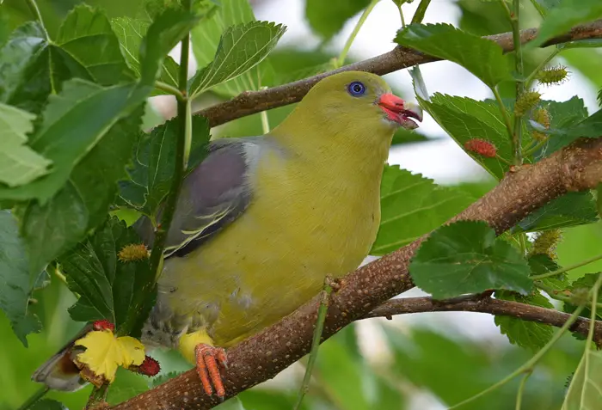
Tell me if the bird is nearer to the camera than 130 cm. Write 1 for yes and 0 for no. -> 1
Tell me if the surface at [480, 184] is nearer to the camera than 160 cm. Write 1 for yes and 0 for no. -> 1
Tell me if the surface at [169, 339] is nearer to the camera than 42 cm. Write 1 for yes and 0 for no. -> 0
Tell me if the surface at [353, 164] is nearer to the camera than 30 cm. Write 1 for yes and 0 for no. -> 0
